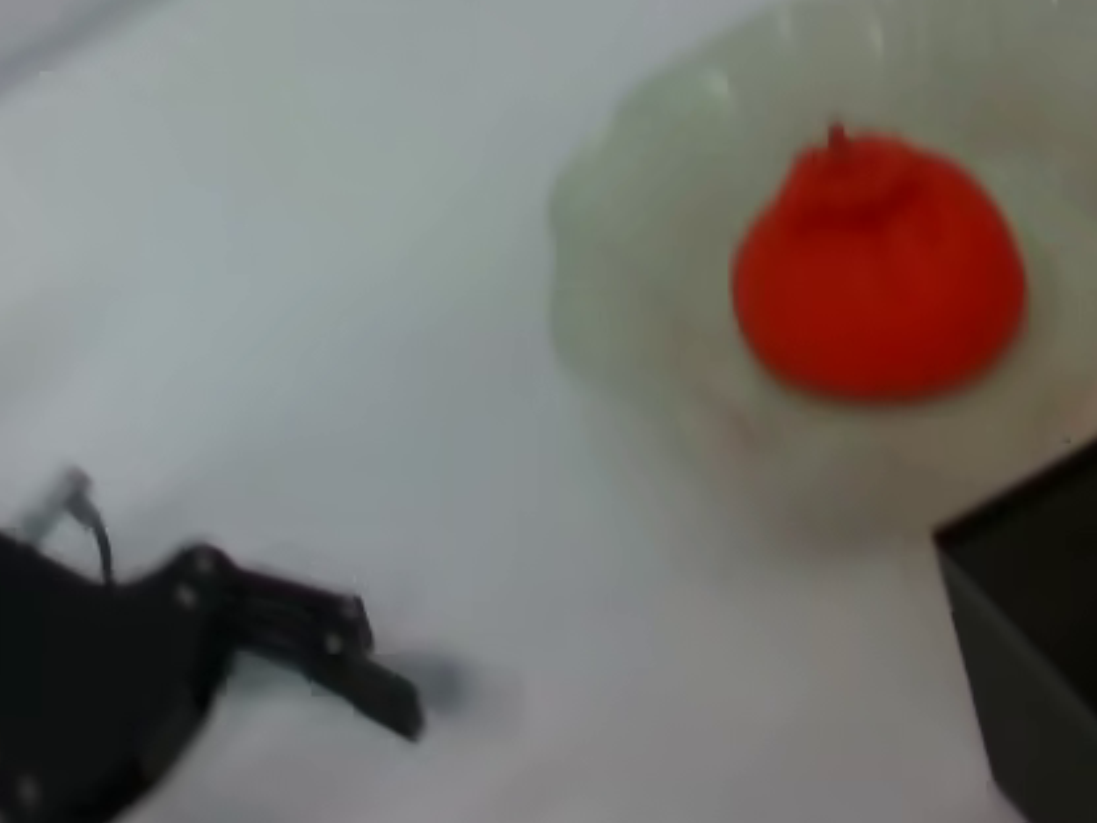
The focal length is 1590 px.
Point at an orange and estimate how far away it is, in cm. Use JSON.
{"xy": [871, 275], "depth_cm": 47.1}
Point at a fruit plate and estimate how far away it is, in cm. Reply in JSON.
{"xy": [660, 220], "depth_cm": 54.6}
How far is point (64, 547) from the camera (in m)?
0.583
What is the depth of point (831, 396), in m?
0.497
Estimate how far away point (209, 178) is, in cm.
72.1
